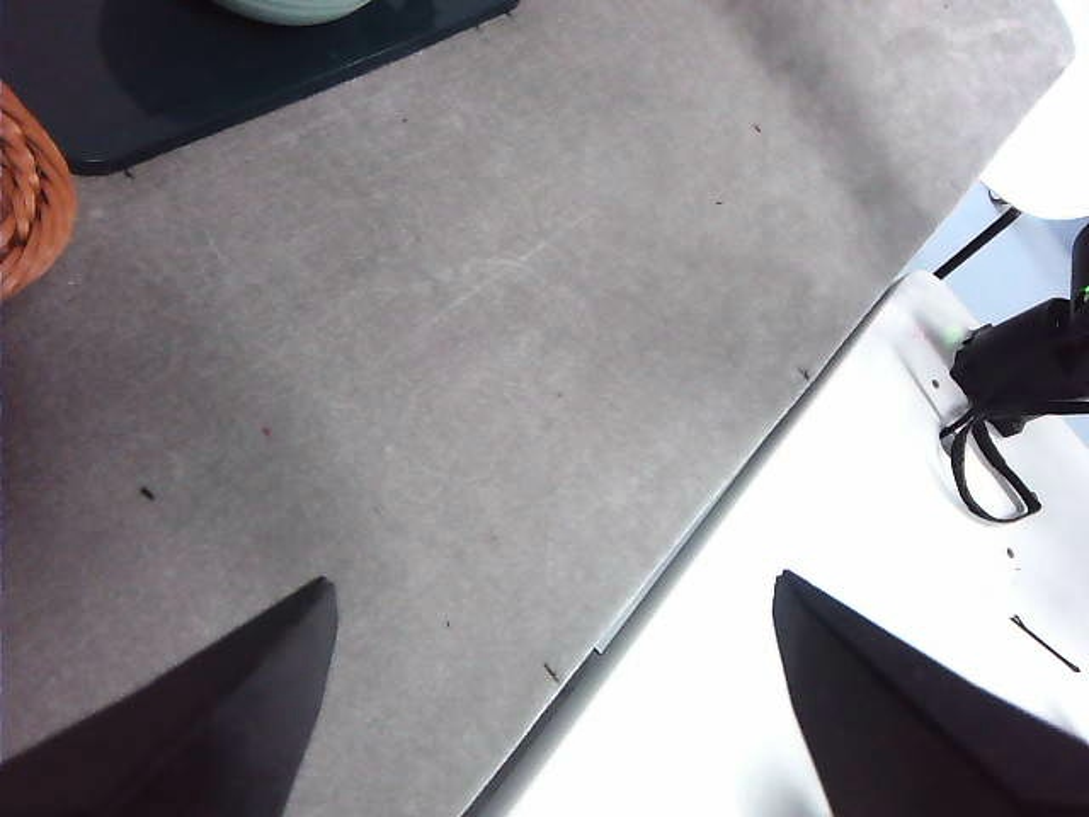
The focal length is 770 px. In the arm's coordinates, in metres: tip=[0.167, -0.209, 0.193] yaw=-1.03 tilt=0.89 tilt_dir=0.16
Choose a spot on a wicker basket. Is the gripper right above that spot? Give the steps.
Wicker basket: at (36, 179)
Spot straight below the gripper: (354, 697)
Error right in the image ≈ -0.114 m
Error up in the image ≈ 0.125 m
Image right, in the arm's axes = (cos(yaw), sin(yaw)) = (cos(-1.03), sin(-1.03)) = (0.515, -0.857)
Image up, in the arm's axes = (-sin(yaw), cos(yaw)) = (0.857, 0.515)
Move = error right × image right + error up × image up = -0.114 × (0.515, -0.857) + 0.125 × (0.857, 0.515) = (0.048, 0.162) m
Target = tip + move = (0.167, -0.209) + (0.048, 0.162) = (0.215, -0.047) m
Distance to move = √(0.048² + 0.162²) = 0.169 m
Lined up (within 0.02 m)? 0.169 ≥ 0.02, so no
